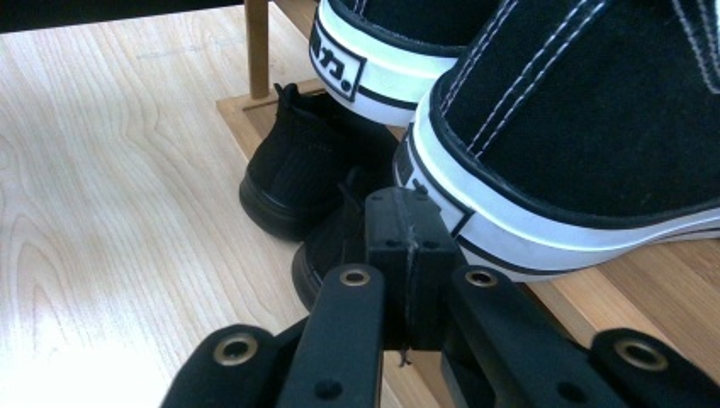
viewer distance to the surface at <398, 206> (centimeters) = 10.3
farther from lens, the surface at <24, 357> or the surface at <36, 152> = surface at <36, 152>
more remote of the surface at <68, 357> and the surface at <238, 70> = surface at <238, 70>
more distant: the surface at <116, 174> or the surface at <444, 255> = surface at <116, 174>
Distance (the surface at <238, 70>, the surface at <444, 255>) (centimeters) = 43.0
